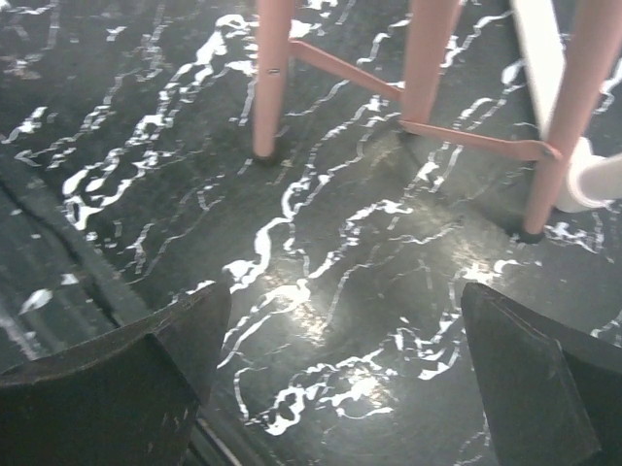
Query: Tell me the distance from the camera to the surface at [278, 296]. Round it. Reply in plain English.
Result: The surface at [278, 296] sits 33 cm from the camera.
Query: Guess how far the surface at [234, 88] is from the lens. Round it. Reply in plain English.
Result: The depth of the surface at [234, 88] is 35 cm.
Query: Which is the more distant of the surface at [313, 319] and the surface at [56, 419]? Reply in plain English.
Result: Comparing how far the surface at [313, 319] and the surface at [56, 419] are from the camera, the farther is the surface at [313, 319].
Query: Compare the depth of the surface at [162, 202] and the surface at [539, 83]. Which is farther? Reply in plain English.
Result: Between the surface at [162, 202] and the surface at [539, 83], the one lying at greater depth is the surface at [162, 202].
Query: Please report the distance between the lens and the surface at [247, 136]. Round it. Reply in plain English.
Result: From the lens, the surface at [247, 136] is about 34 cm away.
